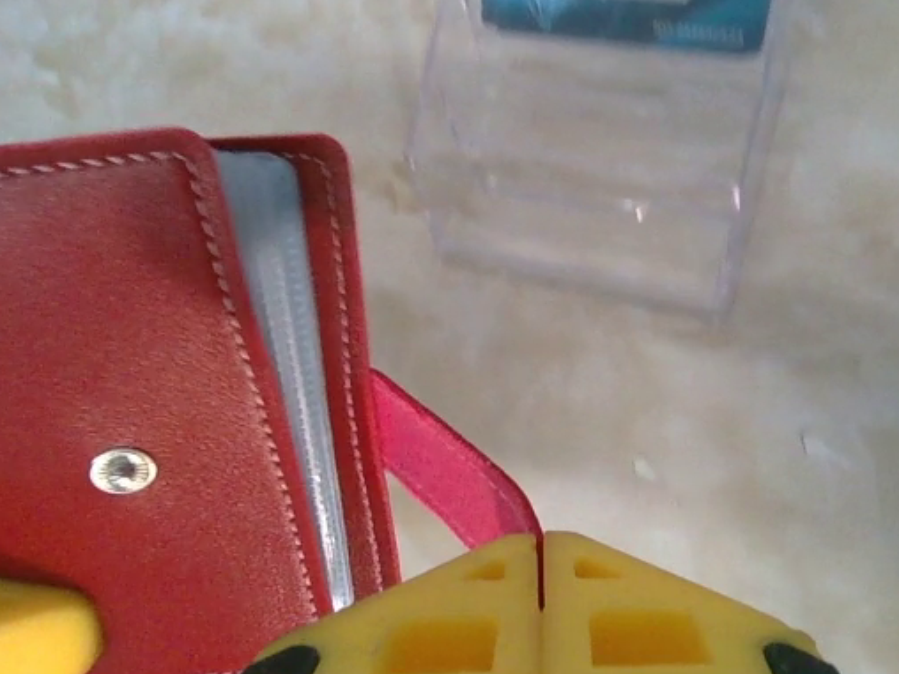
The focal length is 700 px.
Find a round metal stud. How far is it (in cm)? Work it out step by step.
Location: (121, 469)
Opposite edges: (91, 470), (156, 470)
Apparent size = 156 - 91 = 65 px
Actual size ≈ 1.0 cm
Distance from the camera = focal length × actual size / apparent size = 700 × 1.0 / 65 = 10.8 cm
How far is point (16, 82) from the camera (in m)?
0.34
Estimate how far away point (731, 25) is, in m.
0.20
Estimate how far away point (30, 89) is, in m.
0.34
